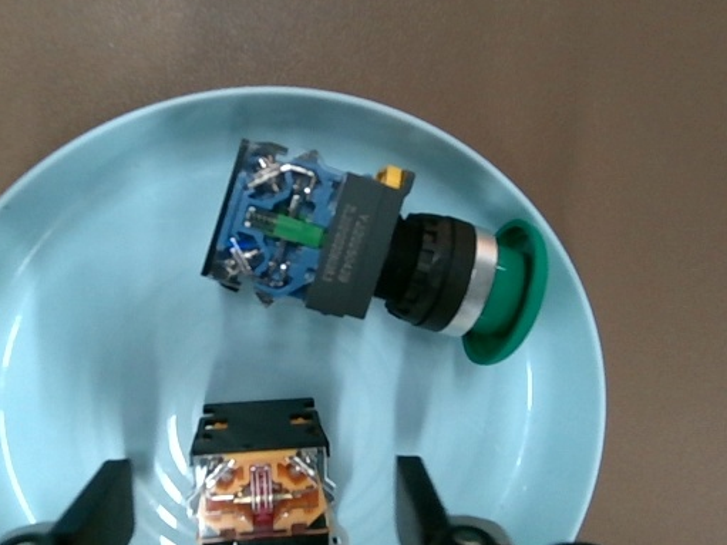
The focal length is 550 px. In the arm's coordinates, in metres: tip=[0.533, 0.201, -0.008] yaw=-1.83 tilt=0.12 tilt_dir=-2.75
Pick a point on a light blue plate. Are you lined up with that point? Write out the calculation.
Light blue plate: pixel (12, 349)
Spot straight below the gripper: (265, 477)
Gap right in the image ≈ -0.069 m
Gap up in the image ≈ 0.043 m
Image right, in the arm's axes = (cos(yaw), sin(yaw)) = (cos(-1.83), sin(-1.83)) = (-0.256, -0.967)
Image up, in the arm's axes = (-sin(yaw), cos(yaw)) = (0.967, -0.256)
Move = gap right · image right + gap up · image up = -0.069 · (-0.256, -0.967) + 0.043 · (0.967, -0.256) = (0.059, 0.056) m
New position = tip + move = (0.533, 0.201) + (0.059, 0.056) = (0.592, 0.257) m
Length of the move = √(0.059² + 0.056²) = 0.081 m
Lined up (within 0.02 m)? 0.081 ≥ 0.02, so no
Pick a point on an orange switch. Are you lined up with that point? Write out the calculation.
Orange switch: pixel (263, 498)
Spot straight below the gripper: (265, 477)
Gap right in the image ≈ -0.001 m
Gap up in the image ≈ 0.011 m, ignoring height (the point only appears below the landing spot because of the viewpoint)
Image right, in the arm's axes = (cos(yaw), sin(yaw)) = (cos(-1.83), sin(-1.83)) = (-0.256, -0.967)
Image up, in the arm's axes = (-sin(yaw), cos(yaw)) = (0.967, -0.256)
Move = gap right · image right + gap up · image up = -0.001 · (-0.256, -0.967) + 0.011 · (0.967, -0.256) = (0.011, -0.002) m
New position = tip + move = (0.533, 0.201) + (0.011, -0.002) = (0.544, 0.199) m
Length of the move = √(0.011² + (-0.002)²) = 0.011 m
Lined up (within 0.02 m)? 0.011 < 0.02, so yes
